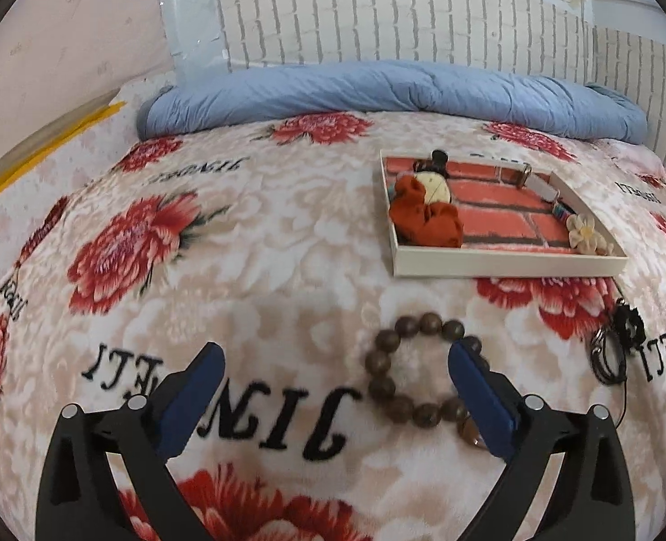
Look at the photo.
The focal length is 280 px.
which of the spot at pixel (173, 154) and the floral blanket at (254, 260) does the camera see from farther away
The spot at pixel (173, 154).
Find the real distance, not the image one, between the spot at pixel (441, 283) and the floral blanket at (254, 260).
Approximately 7.6 in.
Straight-line distance, the spot at pixel (173, 154) to the orange scrunchie at (425, 219)?
Approximately 28.7 in.
Can you tell how far the orange scrunchie at (425, 219) is from the camera?
Approximately 9.9 in.
What distance is the shallow white tray at (506, 262) from the camera at?
Approximately 9.0 in.
